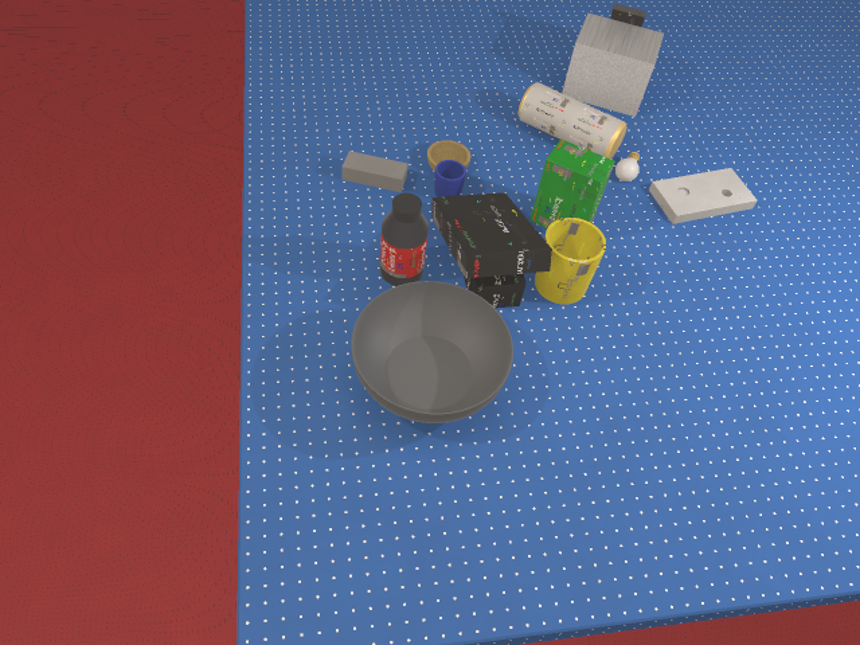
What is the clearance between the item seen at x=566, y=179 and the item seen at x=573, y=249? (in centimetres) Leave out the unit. 4
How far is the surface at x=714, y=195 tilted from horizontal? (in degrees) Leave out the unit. 1
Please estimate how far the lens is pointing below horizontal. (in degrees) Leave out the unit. 53
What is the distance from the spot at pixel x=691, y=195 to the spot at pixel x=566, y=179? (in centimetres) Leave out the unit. 20
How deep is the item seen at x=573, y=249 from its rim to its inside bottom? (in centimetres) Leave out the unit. 7
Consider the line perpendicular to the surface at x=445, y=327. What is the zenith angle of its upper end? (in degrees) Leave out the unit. 35
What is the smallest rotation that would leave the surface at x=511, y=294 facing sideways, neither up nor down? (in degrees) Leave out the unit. 0
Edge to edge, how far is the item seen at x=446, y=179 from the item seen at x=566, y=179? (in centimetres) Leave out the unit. 9
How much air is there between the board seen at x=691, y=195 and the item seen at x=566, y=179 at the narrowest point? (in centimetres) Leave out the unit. 10
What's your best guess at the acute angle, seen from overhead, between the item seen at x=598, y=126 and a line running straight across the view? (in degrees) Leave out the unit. 34
